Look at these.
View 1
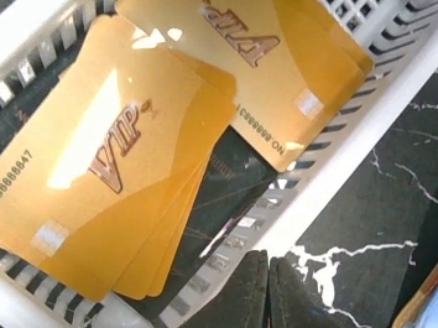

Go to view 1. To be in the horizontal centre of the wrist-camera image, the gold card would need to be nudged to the right.
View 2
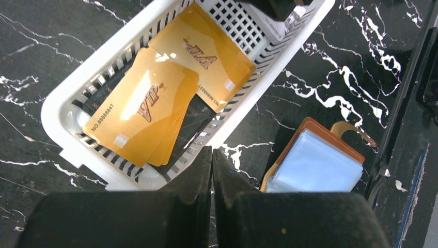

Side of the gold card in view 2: left.
